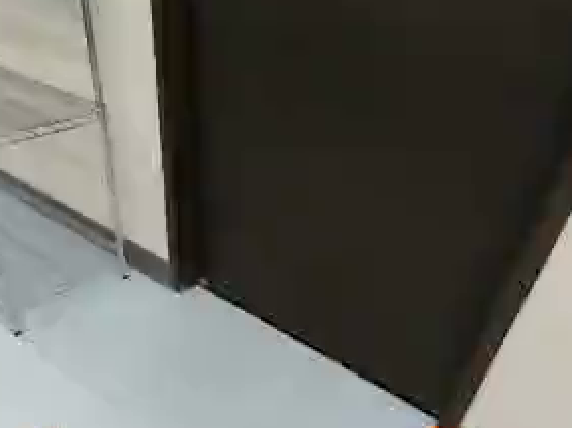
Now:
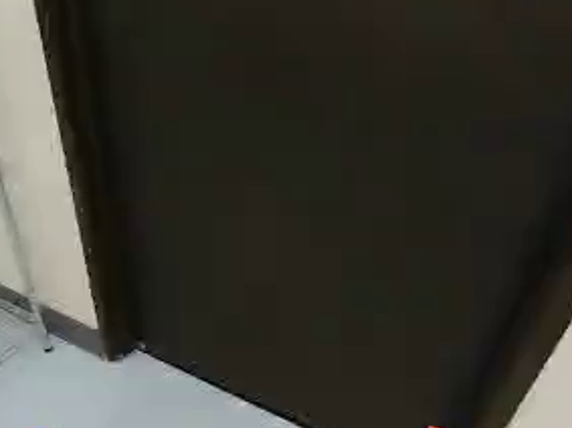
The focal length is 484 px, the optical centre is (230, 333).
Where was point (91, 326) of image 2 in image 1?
[163, 258]
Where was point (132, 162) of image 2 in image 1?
[210, 111]
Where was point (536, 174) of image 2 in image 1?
[534, 122]
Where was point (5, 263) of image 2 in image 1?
[98, 198]
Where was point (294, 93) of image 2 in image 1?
[343, 52]
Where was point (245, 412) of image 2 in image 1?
[283, 343]
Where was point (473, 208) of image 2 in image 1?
[483, 153]
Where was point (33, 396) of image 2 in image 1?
[109, 309]
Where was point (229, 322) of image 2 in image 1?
[277, 257]
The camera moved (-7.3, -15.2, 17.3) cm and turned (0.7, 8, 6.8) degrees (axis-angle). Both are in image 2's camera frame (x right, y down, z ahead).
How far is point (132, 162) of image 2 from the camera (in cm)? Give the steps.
Match in image 1: (210, 111)
Lens distortion: small
Corrected for the turn = (210, 111) rotated by (-0.7, -8, -6.8) degrees = (116, 122)
Shift in y = 122 - 162 = -40 px
Pixels from centre = 122 - 333 = -211 px
Depth = (focal length * move down - pixels from centre * move ahead) / shift = (484 * (-15.2) - (-211) * 17.3) / (-40) = (-7356.8 - (-3650.3)) / (-40) = -3706.5 / (-40) = 92.7 cm
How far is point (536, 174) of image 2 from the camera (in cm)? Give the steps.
Match in image 1: (534, 122)
Lens distortion: small
Corrected for the turn = (534, 122) rotated by (-0.7, -8, -6.8) degrees = (422, 115)
Shift in x = 422 - 536 = -114 px
Pixels from centre = 422 - 230 = 192 px
Depth = (focal length * move right - pixels from centre * move ahead) / shift = (484 * (-7.3) - 192 * 17.3) / (-114) = (-3533.2 - 3321.6) / (-114) = -6854.8 / (-114) = 60.1 cm
